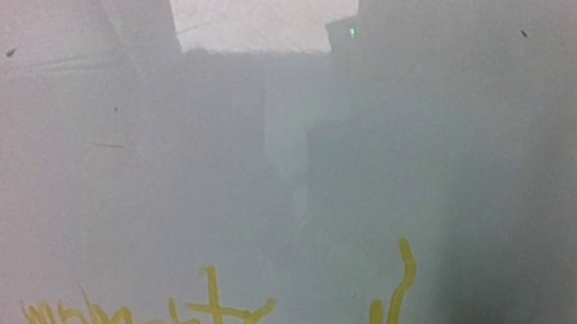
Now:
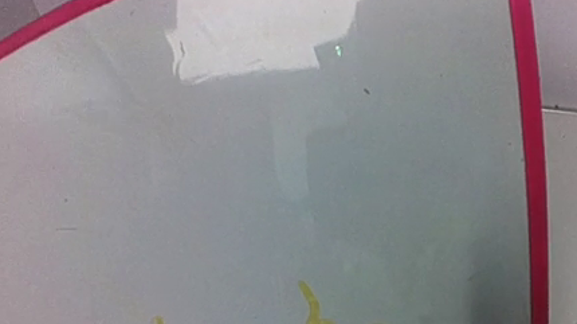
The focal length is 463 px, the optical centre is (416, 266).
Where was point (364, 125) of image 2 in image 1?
[512, 75]
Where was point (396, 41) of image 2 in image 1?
out of view
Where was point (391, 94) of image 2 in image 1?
[548, 47]
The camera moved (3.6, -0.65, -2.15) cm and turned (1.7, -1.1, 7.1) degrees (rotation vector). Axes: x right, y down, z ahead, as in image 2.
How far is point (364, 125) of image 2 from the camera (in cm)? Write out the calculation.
In image 1: (512, 75)
Lens distortion: too large to triangulate
Depth by eye ≈ 13.2 cm
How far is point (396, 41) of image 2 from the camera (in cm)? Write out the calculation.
In image 1: out of view, so can't triangulate
Depth by eye ≈ 12.1 cm
